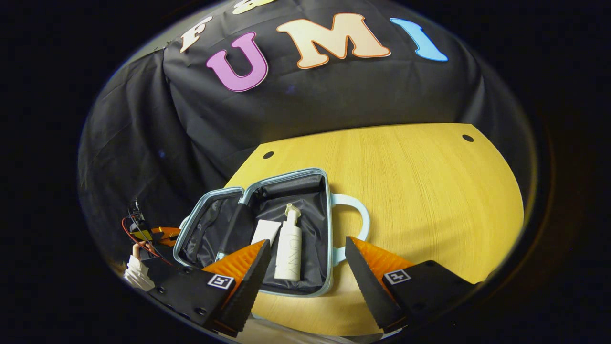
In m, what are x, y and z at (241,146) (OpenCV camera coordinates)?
(-0.388, -0.210, 0.860)

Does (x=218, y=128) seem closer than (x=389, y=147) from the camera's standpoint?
No

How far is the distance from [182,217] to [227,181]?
0.50m

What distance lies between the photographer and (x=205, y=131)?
0.79 m

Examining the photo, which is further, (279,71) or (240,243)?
(279,71)

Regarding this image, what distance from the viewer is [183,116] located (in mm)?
715

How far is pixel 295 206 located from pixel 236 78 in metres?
0.70

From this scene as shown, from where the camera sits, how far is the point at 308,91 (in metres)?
0.56

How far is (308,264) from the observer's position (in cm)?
26.9

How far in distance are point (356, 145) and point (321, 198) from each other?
30.4cm

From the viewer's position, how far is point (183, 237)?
1.123 feet

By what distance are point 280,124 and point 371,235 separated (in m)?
0.66

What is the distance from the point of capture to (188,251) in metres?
0.32

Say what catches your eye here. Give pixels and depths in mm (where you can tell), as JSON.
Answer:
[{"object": "sleeve", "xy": [136, 273]}, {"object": "light-blue suitcase", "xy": [324, 209]}, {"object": "yellow table", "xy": [429, 191], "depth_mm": 290}, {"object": "white pump bottle", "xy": [288, 246], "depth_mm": 279}, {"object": "white tube", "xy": [266, 231], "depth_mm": 362}]

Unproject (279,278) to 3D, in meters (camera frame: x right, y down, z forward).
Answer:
(-0.050, 0.214, 0.228)

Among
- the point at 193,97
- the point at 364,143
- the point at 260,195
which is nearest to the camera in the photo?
the point at 260,195

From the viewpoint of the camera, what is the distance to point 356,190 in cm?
39.0

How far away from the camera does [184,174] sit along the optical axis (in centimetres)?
79.0
